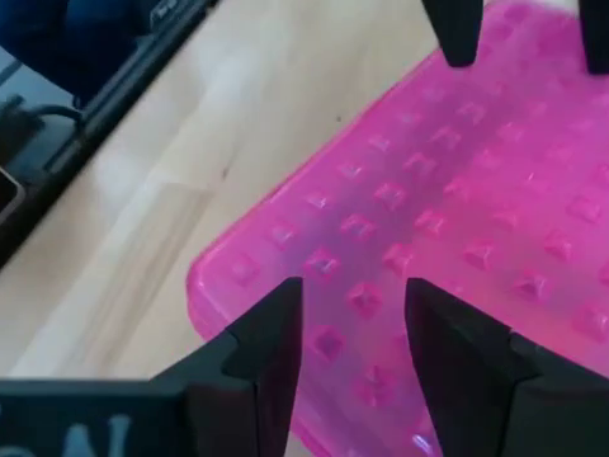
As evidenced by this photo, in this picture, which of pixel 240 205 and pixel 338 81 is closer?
pixel 240 205

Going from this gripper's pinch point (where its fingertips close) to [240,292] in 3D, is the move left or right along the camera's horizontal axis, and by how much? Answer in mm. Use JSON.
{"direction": "left", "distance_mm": 39}

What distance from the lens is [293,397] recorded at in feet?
0.283

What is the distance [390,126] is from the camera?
0.189 m

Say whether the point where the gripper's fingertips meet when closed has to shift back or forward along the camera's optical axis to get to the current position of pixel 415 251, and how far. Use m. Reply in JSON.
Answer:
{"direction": "forward", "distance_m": 0.045}

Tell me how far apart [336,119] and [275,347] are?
0.207 metres

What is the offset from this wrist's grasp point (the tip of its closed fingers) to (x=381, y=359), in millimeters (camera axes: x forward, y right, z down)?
(26, 10, 25)

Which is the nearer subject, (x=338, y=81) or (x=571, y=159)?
(x=571, y=159)

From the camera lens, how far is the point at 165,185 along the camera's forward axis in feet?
0.806

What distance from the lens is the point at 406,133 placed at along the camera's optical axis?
18.5cm

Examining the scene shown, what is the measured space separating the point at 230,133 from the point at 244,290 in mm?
138

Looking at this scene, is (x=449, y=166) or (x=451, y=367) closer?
(x=451, y=367)

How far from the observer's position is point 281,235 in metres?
0.165

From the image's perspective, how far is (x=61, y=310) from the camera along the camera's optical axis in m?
0.210

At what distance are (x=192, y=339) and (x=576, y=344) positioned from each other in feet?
0.505

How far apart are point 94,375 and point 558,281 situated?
0.648 ft

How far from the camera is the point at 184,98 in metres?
0.288

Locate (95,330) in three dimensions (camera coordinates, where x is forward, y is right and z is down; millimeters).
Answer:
(201, -101, 49)

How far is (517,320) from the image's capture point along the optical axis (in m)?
0.135

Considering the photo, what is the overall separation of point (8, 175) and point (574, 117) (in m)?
0.280

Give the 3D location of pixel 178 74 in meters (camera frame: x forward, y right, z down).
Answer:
(0.305, -0.093, -0.114)

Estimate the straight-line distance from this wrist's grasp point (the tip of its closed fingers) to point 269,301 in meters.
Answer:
0.032

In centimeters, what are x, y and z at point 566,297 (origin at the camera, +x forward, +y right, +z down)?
(13.8, 9.1, 2.4)

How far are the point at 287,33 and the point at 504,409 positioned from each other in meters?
0.311

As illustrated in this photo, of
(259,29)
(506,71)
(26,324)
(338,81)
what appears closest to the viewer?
(506,71)

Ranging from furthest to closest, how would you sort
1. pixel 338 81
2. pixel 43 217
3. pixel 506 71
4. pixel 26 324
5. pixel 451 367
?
1. pixel 338 81
2. pixel 43 217
3. pixel 26 324
4. pixel 506 71
5. pixel 451 367

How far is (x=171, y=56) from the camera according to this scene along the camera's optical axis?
1.056ft
